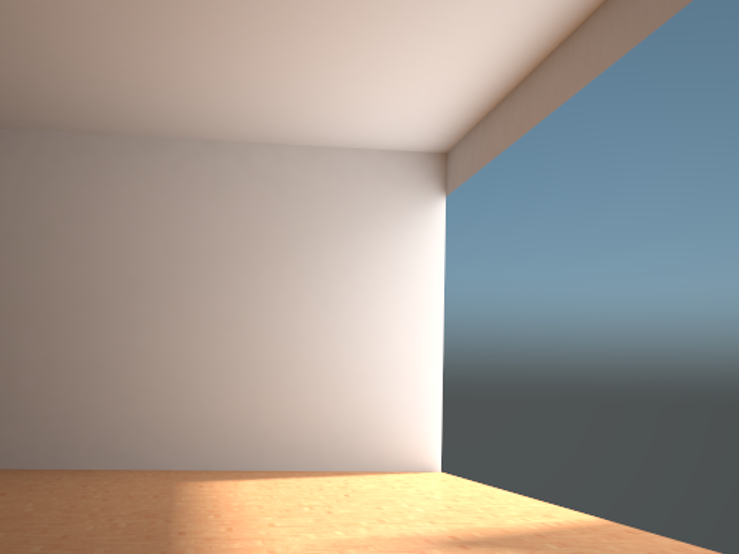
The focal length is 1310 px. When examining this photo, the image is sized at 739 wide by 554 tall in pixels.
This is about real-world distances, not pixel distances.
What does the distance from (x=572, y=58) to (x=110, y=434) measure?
7633mm

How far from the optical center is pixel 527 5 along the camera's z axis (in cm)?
1049

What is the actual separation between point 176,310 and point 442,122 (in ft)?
13.0

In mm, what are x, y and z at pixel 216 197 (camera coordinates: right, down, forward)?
(-1837, -945, 16213)

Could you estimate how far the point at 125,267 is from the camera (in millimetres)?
15987

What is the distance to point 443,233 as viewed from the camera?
1656 cm

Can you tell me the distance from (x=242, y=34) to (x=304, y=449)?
20.1 ft

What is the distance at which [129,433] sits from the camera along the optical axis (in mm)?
15822

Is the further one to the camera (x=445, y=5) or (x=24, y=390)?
(x=24, y=390)

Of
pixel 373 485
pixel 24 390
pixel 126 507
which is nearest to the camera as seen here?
pixel 126 507

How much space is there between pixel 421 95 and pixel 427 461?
4.91 meters

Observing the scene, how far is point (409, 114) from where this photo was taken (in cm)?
1454

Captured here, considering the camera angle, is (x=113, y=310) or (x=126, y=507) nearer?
(x=126, y=507)

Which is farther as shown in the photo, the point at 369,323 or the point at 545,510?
the point at 369,323

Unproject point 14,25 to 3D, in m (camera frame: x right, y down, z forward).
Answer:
(-3.00, -2.11, 11.60)

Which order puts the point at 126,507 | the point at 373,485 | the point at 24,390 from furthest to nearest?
the point at 24,390 > the point at 373,485 > the point at 126,507

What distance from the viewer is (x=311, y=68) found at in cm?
1270

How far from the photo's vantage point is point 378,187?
54.1 feet

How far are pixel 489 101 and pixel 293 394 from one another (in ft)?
14.9

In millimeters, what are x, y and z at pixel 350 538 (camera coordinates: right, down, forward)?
(-122, 1638, 8156)

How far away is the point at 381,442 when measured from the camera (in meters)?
16.2

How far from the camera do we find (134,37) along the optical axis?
1184 centimetres

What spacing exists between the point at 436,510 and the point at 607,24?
402cm
